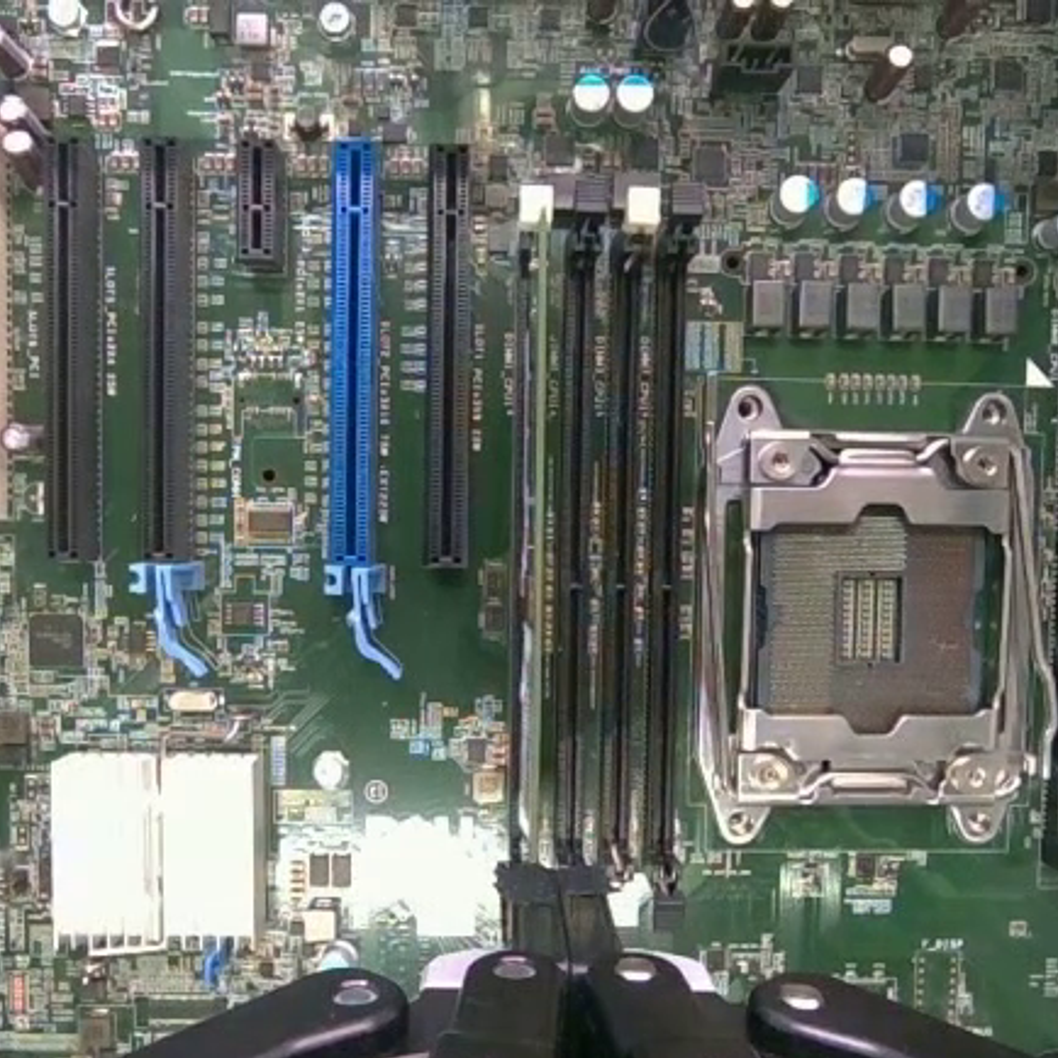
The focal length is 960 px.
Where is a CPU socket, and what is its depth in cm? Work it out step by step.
Position in the image: (883, 620)
Endpoints: (876, 435), (876, 803)
Span in pixels = 803 − 435 = 368 px
Real span ≈ 8.3 cm
Distance from the camera = focal length × real span ÷ span in pixels = 960 × 8.3 ÷ 368 = 21.7 cm
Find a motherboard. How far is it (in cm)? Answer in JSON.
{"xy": [654, 444], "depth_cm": 21.5}
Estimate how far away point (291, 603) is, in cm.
21.6
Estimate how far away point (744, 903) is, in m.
0.222
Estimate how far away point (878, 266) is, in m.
0.216
